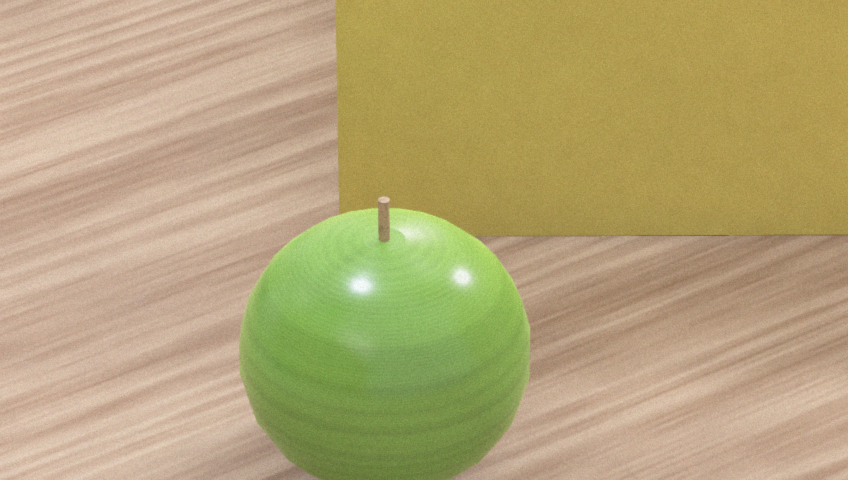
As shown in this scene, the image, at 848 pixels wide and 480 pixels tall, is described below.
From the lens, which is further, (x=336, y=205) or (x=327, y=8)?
(x=327, y=8)

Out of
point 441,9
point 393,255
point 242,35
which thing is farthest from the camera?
point 242,35

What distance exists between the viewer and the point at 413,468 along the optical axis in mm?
719

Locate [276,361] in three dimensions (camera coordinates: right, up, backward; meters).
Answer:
(-0.031, -0.026, -0.715)

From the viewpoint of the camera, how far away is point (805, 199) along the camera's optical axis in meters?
0.82

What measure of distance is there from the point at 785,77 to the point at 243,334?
156 mm

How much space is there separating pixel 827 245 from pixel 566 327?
7.4cm

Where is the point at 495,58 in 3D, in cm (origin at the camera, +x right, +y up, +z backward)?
(1.7, 4.3, -79.8)

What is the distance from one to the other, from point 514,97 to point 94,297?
11.2 cm

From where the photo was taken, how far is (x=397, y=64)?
79.9 cm

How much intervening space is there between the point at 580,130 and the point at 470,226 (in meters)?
0.04

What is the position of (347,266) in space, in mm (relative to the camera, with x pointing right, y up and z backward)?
(-16, -6, -715)

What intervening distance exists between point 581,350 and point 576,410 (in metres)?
0.02

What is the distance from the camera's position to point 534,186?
0.82 metres

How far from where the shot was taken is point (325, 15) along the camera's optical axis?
91.8cm

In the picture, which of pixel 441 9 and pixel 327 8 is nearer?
pixel 441 9

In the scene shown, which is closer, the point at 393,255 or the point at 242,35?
the point at 393,255

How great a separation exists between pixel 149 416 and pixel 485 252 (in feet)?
0.30

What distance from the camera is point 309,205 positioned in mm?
839

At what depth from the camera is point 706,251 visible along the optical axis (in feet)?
2.70

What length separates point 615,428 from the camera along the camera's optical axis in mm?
763

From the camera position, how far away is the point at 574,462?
29.64 inches

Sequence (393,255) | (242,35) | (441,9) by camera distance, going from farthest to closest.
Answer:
(242,35), (441,9), (393,255)
